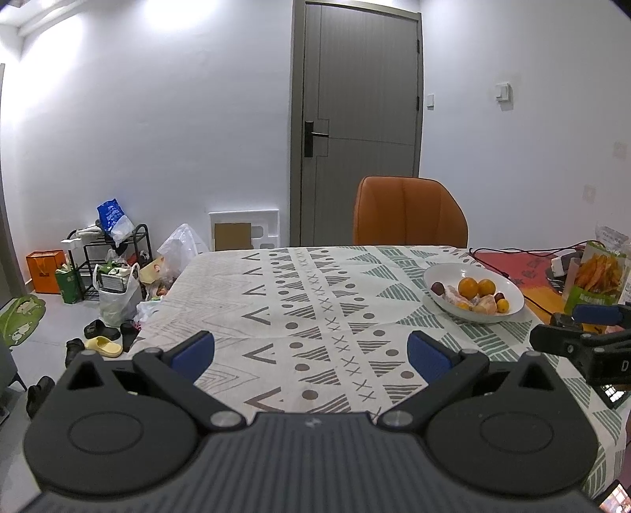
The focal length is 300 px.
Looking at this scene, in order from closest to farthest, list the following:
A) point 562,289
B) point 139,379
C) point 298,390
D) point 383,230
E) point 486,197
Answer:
point 139,379 < point 298,390 < point 562,289 < point 383,230 < point 486,197

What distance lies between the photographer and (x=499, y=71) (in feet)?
3.11

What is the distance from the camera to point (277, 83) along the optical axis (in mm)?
1595

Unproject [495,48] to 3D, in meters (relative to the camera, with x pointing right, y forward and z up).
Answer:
(0.879, 0.912, 1.037)

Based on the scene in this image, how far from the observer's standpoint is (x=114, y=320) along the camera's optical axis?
150.7 centimetres

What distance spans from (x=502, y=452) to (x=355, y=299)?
472 millimetres

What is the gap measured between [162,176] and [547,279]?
2082 mm

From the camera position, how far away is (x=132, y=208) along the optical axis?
5.758ft

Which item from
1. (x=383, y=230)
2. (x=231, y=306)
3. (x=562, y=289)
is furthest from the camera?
(x=383, y=230)

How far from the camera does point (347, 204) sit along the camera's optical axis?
76.86 inches

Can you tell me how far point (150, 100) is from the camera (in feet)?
4.92

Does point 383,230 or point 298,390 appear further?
point 383,230

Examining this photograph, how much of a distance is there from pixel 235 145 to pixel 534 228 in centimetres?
171.4

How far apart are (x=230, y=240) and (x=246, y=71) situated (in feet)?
3.70

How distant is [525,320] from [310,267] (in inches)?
18.17

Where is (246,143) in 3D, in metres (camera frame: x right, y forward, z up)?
(-0.423, 1.723, 0.766)

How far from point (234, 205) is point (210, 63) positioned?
3.249 ft

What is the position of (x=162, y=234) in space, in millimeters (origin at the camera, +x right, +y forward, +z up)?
(-1052, 1855, 201)

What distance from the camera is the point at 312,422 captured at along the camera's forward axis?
5.8cm

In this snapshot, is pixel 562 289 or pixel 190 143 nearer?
pixel 562 289

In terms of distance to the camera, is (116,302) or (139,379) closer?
(139,379)

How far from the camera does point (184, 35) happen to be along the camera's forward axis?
53.18 inches

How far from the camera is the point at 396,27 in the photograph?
1.51 meters
